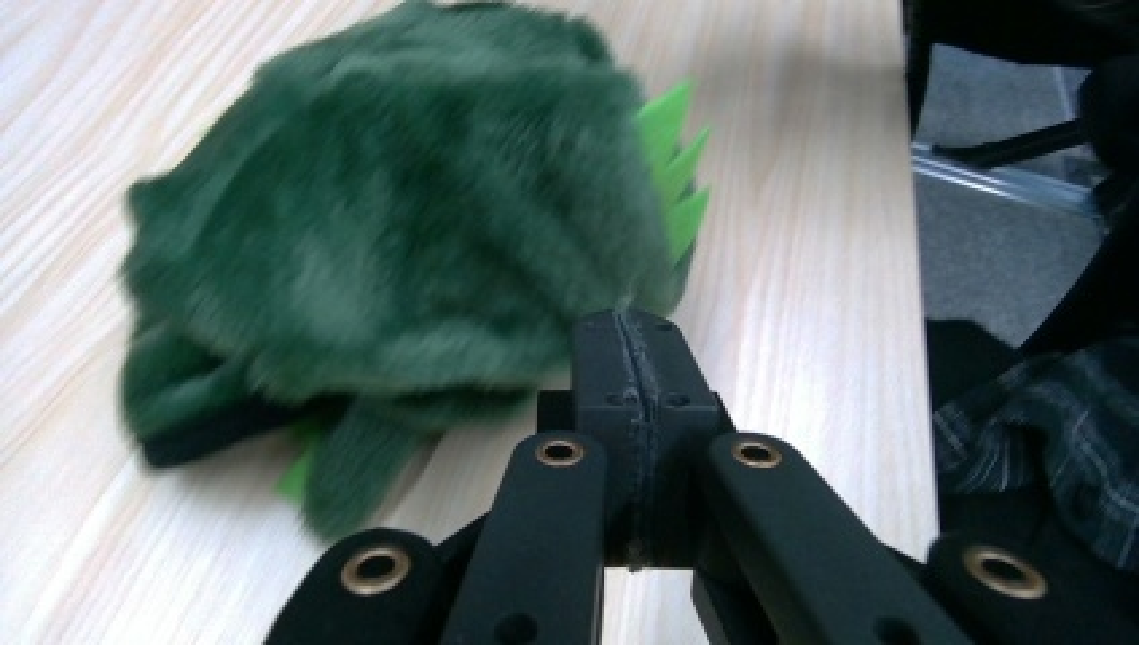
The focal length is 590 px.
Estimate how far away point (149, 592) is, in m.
0.14
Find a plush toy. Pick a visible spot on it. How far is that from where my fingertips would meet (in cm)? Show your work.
Where the fingertips would meet: at (619, 361), depth ~ 11.4 cm
Plush toy: at (433, 197), depth ~ 13.3 cm
Ahead = object depth - fingertip depth = 13.3 - 11.4 = 1.9 cm
Right of the fingertips ~ -4.1 cm
Down from the fingertips ~ -3.6 cm
Straight-line distance = sqrt(ahead**2 + right**2 + down**2) = sqrt(1.9**2 + (-4.1)**2 + (-3.6)**2) = 5.8 cm
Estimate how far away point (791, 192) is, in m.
0.24
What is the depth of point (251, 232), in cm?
12.8
